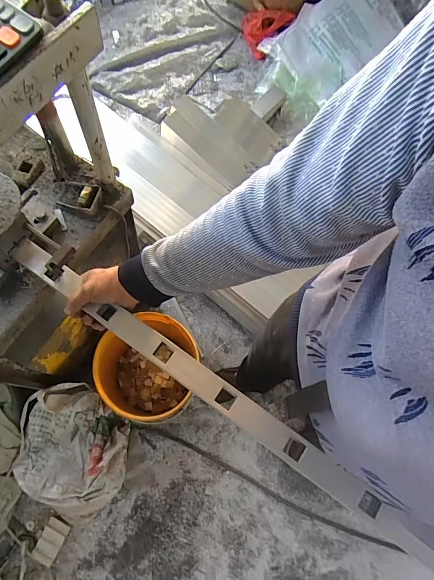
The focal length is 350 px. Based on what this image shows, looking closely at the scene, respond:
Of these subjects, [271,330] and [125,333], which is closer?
[125,333]

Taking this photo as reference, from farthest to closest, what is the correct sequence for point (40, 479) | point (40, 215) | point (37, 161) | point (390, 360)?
point (40, 479)
point (37, 161)
point (40, 215)
point (390, 360)

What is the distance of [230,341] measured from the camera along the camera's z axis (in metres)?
1.322

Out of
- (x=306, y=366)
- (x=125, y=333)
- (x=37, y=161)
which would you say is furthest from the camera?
(x=37, y=161)

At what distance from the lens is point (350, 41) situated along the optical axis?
67.34 inches

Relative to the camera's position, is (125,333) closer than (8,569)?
Yes

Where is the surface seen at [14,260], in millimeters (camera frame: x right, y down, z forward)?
(-360, -51, 572)

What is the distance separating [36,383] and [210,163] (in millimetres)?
1071

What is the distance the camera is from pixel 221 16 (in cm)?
190.3

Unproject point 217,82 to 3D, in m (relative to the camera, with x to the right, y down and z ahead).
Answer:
(-0.018, -1.007, 1.744)

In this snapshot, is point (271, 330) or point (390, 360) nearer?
point (390, 360)

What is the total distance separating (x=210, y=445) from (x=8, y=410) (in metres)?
0.670

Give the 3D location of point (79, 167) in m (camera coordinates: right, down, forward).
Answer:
(-0.281, -0.244, 0.677)

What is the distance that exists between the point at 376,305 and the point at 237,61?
182.5cm

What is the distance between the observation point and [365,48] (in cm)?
171.4

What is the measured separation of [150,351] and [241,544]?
0.935 metres

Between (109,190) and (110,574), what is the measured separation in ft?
3.762

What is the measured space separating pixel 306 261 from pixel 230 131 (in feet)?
4.120

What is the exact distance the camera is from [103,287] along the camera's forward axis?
1.664ft

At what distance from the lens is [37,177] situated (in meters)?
0.664

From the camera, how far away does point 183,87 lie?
1.733 m

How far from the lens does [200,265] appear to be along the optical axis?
0.443 meters

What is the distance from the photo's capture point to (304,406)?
0.455 meters
